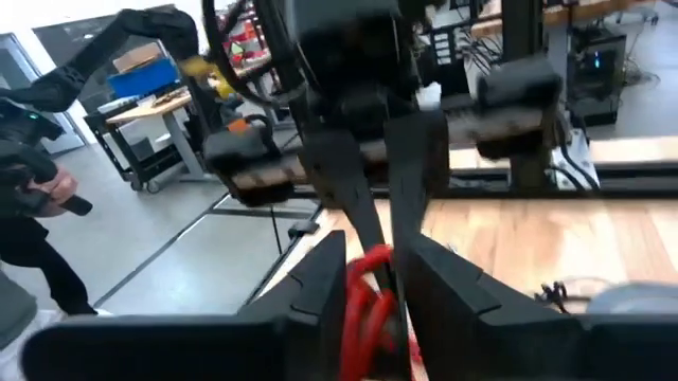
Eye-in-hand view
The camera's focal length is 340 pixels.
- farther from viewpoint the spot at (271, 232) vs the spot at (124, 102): spot at (124, 102)
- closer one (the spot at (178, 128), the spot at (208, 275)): spot at (208, 275)
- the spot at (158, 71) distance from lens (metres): 3.20
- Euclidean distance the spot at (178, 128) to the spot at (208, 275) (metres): 1.67
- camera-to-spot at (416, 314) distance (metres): 0.09
